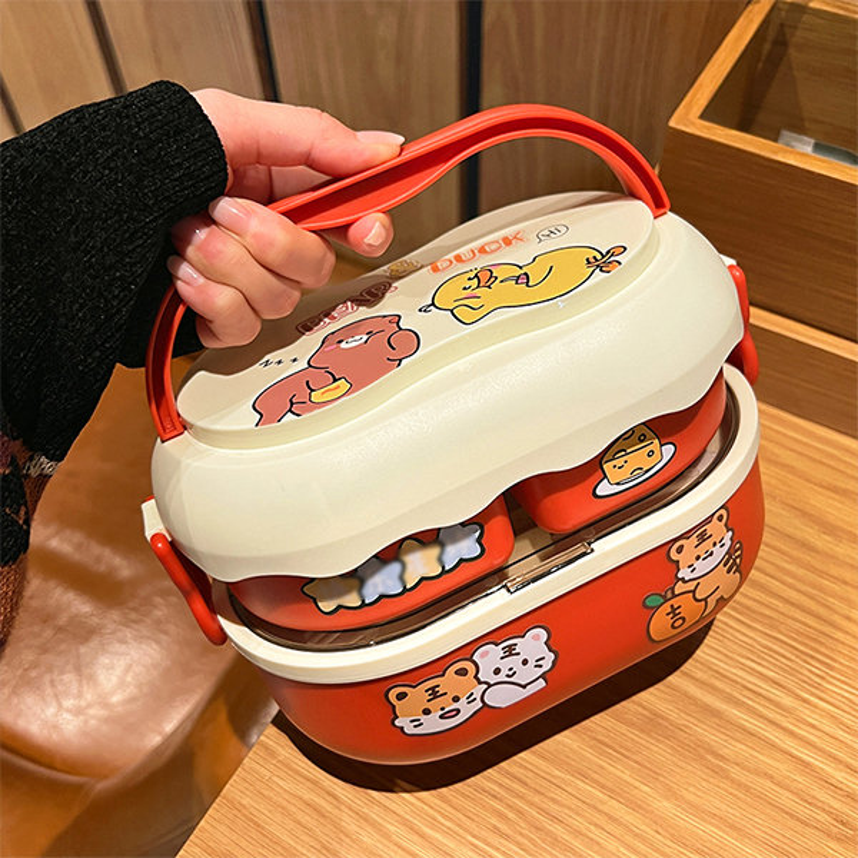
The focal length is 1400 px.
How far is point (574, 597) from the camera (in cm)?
45.7
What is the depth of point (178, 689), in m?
0.588
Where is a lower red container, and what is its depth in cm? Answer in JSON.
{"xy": [528, 617], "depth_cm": 45.3}
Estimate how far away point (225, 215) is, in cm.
44.3
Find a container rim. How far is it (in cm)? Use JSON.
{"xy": [505, 597], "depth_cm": 44.6}
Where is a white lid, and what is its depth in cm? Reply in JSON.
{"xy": [445, 386], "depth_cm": 42.6}
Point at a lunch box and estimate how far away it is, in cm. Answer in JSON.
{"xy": [469, 459], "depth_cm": 42.1}
